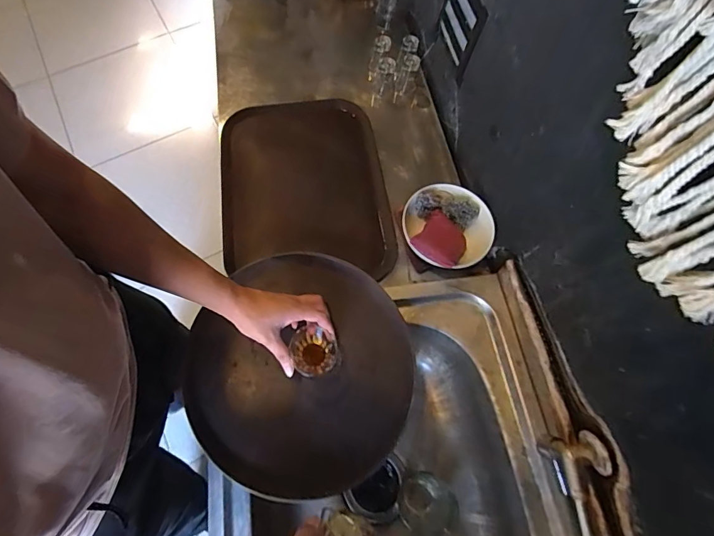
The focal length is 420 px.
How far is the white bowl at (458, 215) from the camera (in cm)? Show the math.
Endpoints: (401, 225), (495, 225)
True size ≈ 15.8 cm
Size in the image = 495 - 401 = 94 px
Distance = focal length × true size / size in the image = 420 × 15.8 / 94 = 70.6 cm
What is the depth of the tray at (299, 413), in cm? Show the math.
Endpoints: (299, 253), (299, 502)
True size ≈ 37.8 cm
Size in the image = 502 - 253 = 249 px
Distance = focal length × true size / size in the image = 420 × 37.8 / 249 = 63.8 cm
